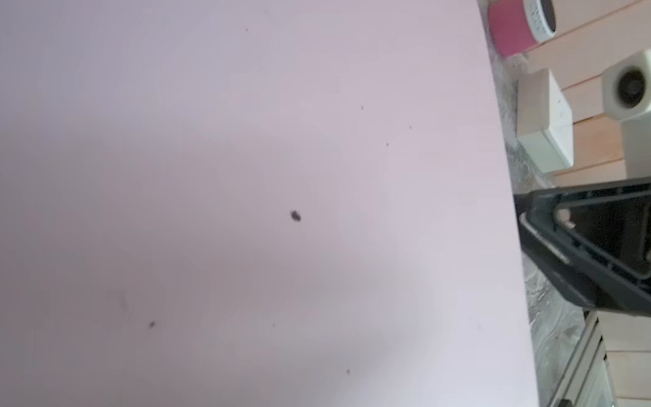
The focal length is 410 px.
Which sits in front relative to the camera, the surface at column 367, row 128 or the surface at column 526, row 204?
The surface at column 367, row 128 is nearer.
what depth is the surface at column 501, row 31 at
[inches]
18.3 inches or so.
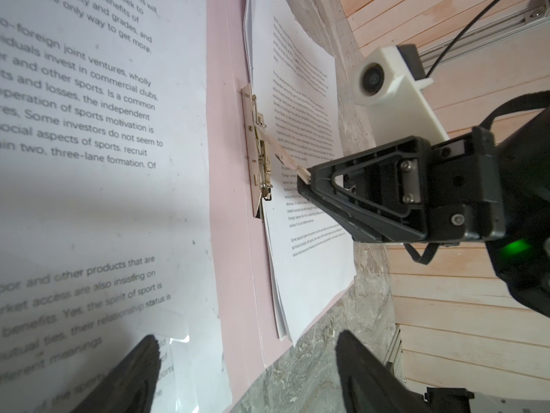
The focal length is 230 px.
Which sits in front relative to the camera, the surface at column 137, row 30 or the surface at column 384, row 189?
The surface at column 137, row 30 is nearer.
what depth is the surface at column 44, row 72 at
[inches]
3.0 inches or so.
